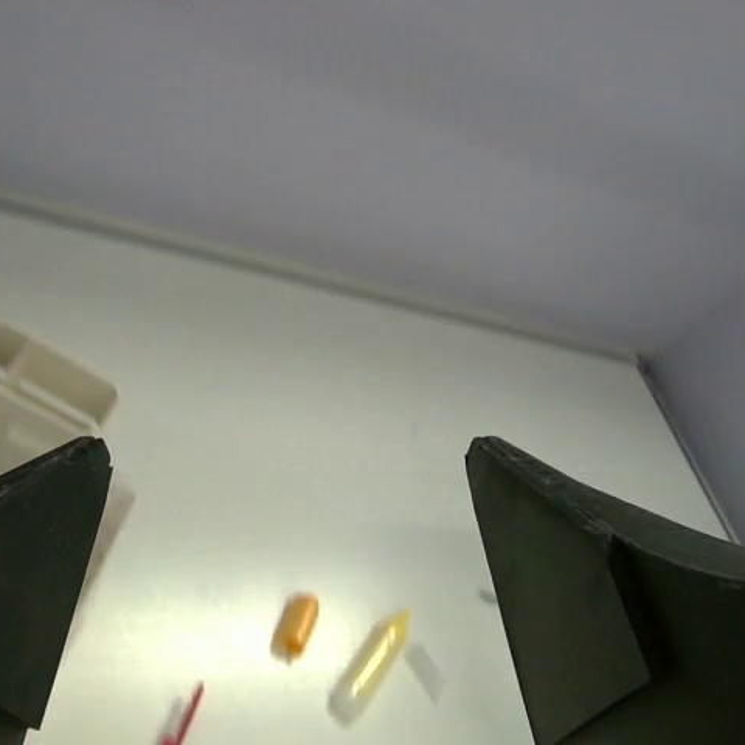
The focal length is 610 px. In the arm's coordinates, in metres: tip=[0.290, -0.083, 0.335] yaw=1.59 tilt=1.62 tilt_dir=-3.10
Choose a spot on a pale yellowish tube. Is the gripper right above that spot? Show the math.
Pale yellowish tube: at (356, 689)
Spot straight below the gripper: (91, 730)
Gap right in the picture ≈ 0.182 m
Gap up in the picture ≈ 0.041 m
Picture right, in the arm's axes = (cos(yaw), sin(yaw)) = (cos(1.59), sin(1.59)) = (-0.019, 1.000)
Picture up, in the arm's axes = (-sin(yaw), cos(yaw)) = (-1.000, -0.019)
Move = gap right × picture right + gap up × picture up = 0.182 × (-0.019, 1.000) + 0.041 × (-1.000, -0.019) = (-0.044, 0.181) m
Target = tip + move = (0.290, -0.083) + (-0.044, 0.181) = (0.246, 0.098) m
Distance to move = √((-0.044)² + 0.181²) = 0.186 m
Lined up (within 0.02 m)? 0.186 ≥ 0.02, so no
